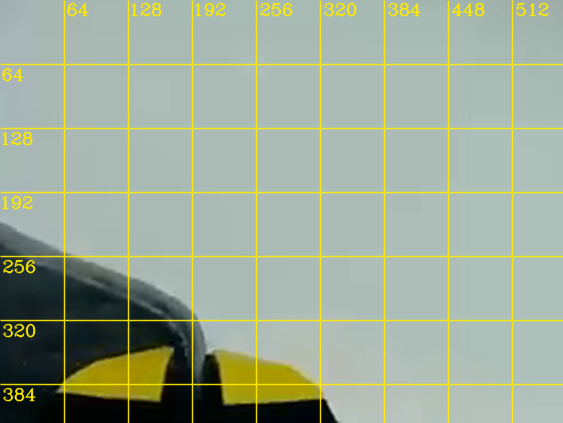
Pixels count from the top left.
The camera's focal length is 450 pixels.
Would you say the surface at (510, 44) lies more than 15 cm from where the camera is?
Yes
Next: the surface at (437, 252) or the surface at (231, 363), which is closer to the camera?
The surface at (231, 363)
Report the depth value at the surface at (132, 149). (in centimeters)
19.4 cm
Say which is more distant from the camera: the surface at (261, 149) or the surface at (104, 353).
The surface at (261, 149)
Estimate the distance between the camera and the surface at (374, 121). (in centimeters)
23.7 cm
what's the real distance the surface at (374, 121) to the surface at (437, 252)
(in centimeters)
9.0 cm
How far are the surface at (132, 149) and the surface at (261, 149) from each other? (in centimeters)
5.8 cm
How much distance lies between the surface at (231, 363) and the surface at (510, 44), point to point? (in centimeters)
39.5 cm
